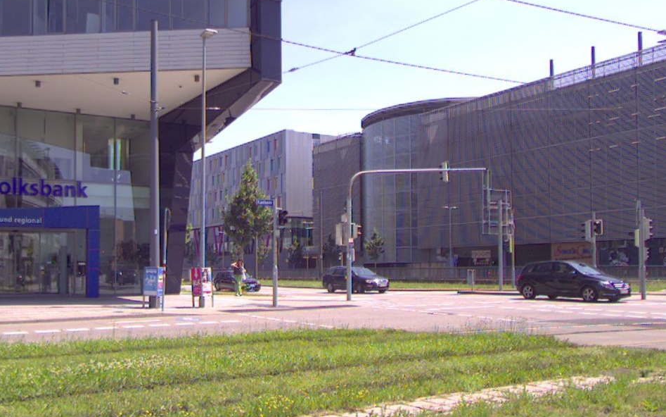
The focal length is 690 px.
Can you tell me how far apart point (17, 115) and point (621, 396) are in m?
29.3

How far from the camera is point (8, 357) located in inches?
383

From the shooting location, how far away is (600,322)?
1704 cm

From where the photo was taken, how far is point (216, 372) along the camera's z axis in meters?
8.45

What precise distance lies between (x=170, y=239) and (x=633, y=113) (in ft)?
202

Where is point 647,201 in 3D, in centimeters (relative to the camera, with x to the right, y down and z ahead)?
(3175, -59, 7622)

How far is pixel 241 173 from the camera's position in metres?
36.7

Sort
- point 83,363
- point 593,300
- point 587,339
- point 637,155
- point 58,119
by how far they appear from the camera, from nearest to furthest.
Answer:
point 83,363 → point 587,339 → point 593,300 → point 58,119 → point 637,155

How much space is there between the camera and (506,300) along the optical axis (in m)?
25.4

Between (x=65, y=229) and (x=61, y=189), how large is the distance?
5011 millimetres

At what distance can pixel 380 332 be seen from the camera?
14.0m

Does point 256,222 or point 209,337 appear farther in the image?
point 256,222

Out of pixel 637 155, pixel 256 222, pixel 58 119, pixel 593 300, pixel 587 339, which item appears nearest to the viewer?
pixel 587 339

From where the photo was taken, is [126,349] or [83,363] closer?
[83,363]

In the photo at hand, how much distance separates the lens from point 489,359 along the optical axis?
986cm

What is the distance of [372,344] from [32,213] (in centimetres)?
2150

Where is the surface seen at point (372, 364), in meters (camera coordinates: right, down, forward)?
(0.52, 2.04, 9.50)

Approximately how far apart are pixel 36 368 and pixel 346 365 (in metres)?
4.02

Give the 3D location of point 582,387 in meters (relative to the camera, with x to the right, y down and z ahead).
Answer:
(2.65, 1.87, 7.80)

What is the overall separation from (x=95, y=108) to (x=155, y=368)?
84.0 feet

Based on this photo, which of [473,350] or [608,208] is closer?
[473,350]

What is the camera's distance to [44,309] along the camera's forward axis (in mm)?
17809

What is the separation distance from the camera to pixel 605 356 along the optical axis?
33.6ft
